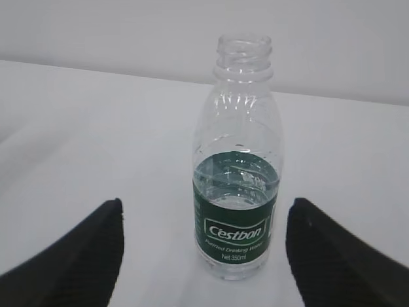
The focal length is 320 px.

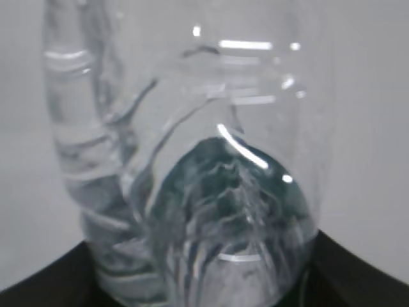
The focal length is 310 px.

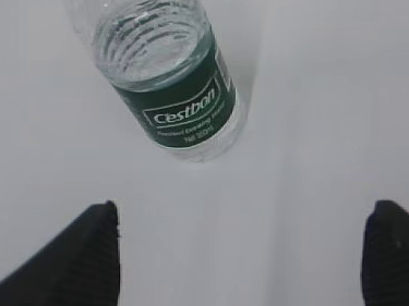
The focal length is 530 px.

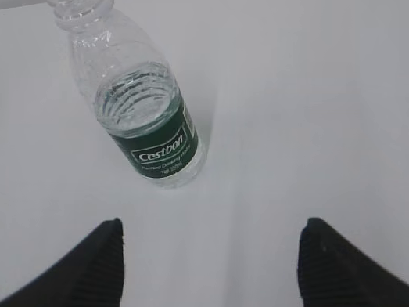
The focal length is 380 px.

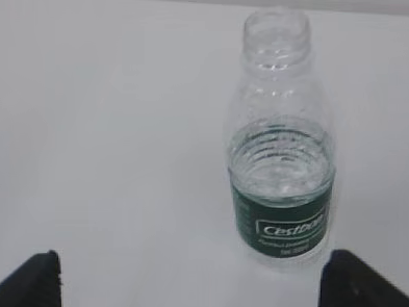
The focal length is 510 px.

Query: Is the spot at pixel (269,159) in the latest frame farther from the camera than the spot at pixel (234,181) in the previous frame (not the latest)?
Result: no
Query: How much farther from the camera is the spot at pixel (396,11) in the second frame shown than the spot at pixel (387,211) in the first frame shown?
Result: 77 millimeters
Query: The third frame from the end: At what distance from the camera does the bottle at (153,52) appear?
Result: 245 millimeters
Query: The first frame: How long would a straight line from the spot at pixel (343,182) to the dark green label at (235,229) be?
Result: 178 millimeters
